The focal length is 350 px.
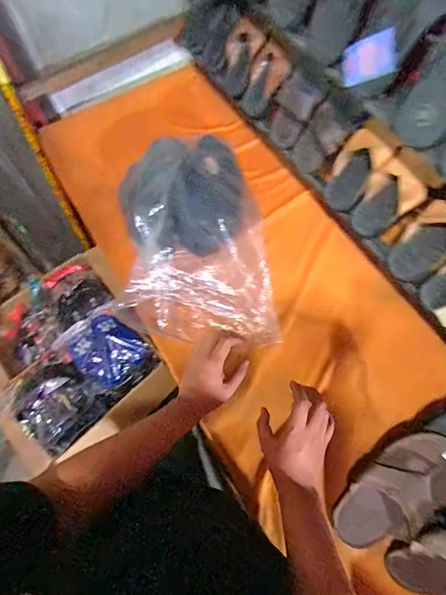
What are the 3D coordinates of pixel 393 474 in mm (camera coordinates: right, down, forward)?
(284, 294, 588)

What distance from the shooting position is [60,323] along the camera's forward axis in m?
1.218

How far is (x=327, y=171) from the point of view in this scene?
29.75 inches

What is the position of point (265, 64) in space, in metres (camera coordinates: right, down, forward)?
(0.097, -0.530, 0.805)

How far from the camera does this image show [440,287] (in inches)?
25.95

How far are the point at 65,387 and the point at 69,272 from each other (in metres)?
0.432

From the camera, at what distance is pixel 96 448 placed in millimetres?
436

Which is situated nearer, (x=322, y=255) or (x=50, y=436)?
(x=322, y=255)

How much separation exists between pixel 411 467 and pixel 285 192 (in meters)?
0.676

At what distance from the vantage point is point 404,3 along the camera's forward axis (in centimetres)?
49.6

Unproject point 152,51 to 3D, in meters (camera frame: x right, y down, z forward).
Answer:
(-0.205, -0.711, 1.024)

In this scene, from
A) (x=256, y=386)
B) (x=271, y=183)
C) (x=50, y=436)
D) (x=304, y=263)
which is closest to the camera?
(x=256, y=386)

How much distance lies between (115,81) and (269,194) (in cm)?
57.8

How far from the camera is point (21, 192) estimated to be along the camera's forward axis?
1148 millimetres

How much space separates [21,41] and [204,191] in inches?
24.18

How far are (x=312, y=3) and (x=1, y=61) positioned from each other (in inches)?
27.87

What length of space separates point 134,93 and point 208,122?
237mm

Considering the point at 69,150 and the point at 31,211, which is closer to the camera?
the point at 69,150

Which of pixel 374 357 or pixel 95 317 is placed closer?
pixel 374 357

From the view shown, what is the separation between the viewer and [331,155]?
727 millimetres

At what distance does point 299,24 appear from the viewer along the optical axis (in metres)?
0.633

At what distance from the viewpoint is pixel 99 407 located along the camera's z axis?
1.090m

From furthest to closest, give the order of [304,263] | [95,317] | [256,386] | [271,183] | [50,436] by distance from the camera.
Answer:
[95,317] > [50,436] > [271,183] > [304,263] > [256,386]
